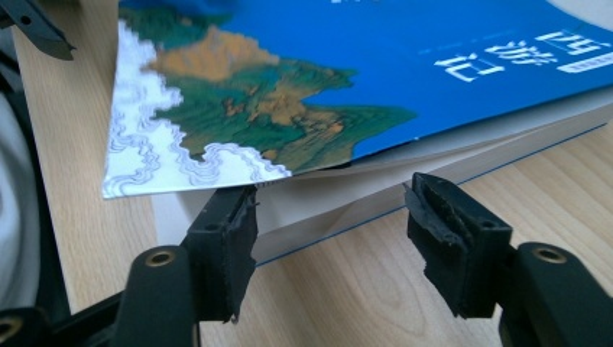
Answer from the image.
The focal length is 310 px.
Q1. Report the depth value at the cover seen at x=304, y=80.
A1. 139 mm.

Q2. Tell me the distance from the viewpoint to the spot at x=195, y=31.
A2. 157 mm.

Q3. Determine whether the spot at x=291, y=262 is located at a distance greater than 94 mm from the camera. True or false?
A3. True.

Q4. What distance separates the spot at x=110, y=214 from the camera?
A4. 143 mm.

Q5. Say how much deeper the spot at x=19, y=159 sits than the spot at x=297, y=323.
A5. 79 mm.

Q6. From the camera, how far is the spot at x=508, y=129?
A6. 134 mm.

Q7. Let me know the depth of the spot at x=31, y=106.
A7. 172 mm.

